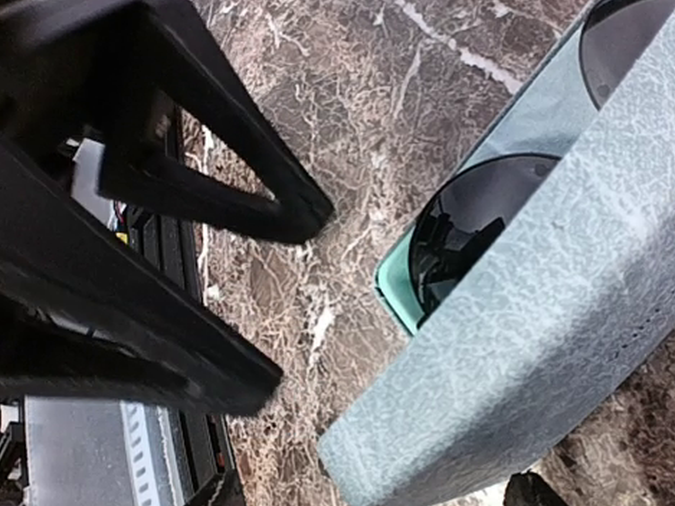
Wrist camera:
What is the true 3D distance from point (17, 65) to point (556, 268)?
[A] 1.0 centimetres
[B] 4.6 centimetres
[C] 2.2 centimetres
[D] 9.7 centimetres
D
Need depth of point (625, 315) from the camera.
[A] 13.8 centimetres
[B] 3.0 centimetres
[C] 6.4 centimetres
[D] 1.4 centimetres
C
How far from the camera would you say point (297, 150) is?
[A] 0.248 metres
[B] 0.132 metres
A
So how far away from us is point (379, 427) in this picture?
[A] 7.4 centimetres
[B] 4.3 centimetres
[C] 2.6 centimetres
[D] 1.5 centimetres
A
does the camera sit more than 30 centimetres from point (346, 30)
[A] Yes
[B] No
B
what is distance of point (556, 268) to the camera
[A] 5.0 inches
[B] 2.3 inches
B
